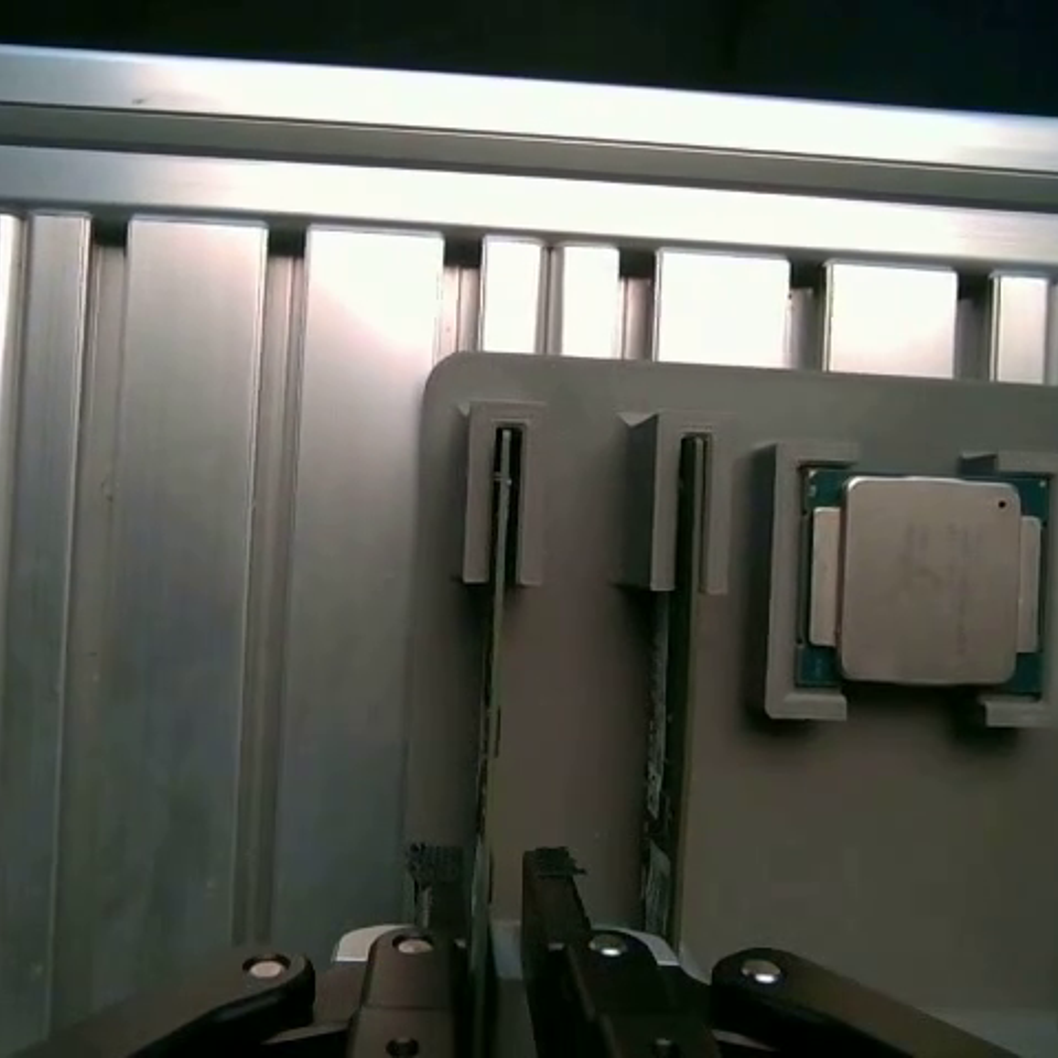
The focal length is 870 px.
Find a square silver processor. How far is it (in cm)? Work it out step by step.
Location: (931, 545)
Edges: (928, 685), (933, 480)
Size in the image = sqrt((933 - 928)^2 + (685 - 480)^2) = 205 px
Actual size ≈ 4.2 cm
Depth = focal length * actual size / size in the image = 870 * 4.2 / 205 = 17.8 cm
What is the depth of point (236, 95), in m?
0.190
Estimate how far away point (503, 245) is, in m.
0.195
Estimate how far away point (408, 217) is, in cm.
19.3
